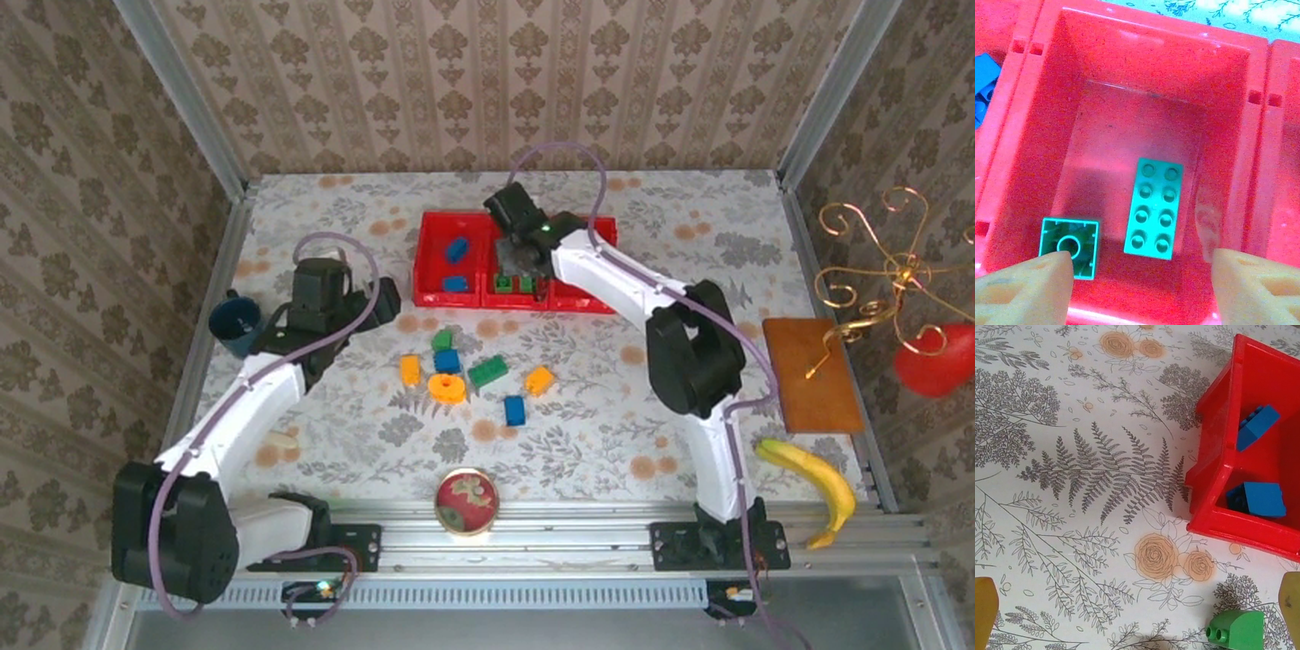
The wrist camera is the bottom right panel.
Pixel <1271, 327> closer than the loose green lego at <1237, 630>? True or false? false
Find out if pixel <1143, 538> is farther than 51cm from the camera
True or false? false
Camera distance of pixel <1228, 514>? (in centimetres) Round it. 23
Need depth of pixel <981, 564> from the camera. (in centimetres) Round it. 21
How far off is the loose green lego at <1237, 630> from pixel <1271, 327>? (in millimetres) 414
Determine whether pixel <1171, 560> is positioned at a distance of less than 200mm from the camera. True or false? false
